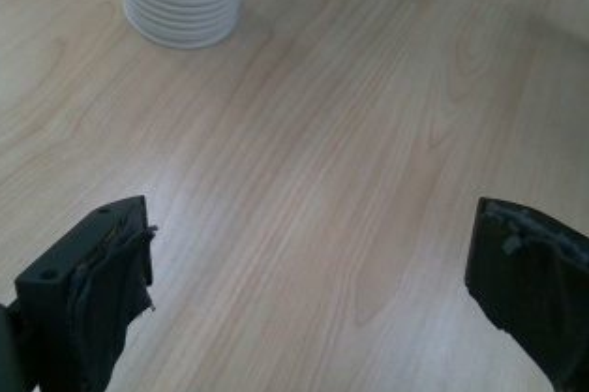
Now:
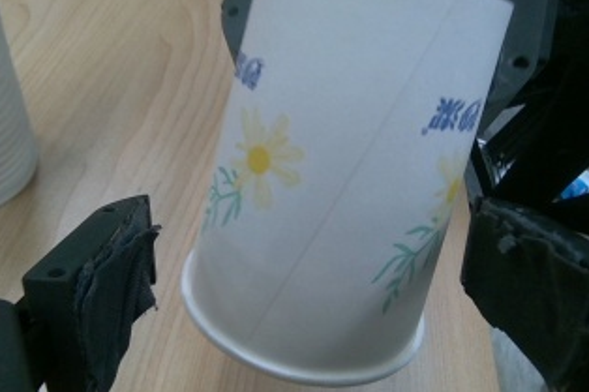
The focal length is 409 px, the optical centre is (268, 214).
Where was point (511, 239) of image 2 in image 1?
on the gripper
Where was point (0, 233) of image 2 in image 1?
[204, 67]
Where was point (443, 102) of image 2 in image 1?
moved
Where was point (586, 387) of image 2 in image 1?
on the gripper
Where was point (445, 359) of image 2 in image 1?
hidden
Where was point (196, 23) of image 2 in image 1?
out of view
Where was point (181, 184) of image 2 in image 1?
[346, 67]
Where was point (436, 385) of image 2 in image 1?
hidden
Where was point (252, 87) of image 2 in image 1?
moved
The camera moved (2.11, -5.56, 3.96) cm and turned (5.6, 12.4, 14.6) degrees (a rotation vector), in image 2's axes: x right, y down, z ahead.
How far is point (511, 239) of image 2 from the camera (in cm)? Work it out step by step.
In image 1: it moves with the camera, so can't triangulate
Estimated depth ~ 8.0 cm
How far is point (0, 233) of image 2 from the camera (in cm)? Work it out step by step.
In image 1: (204, 67)
Lens distortion: small
Without the rotation = (204, 67) rotated by (-5.6, -12.4, -14.6) degrees = (80, 135)
Shift in y = 135 - 233 = -98 px
Pixels from centre = 135 - 214 = -79 px
Depth = (focal length * move down - pixels from centre * move ahead) / shift = (409 * (-5.56) - (-79) * 3.96) / (-98) = (-2274.04 - (-312.84)) / (-98) = -1961.2 / (-98) = 20.0 cm
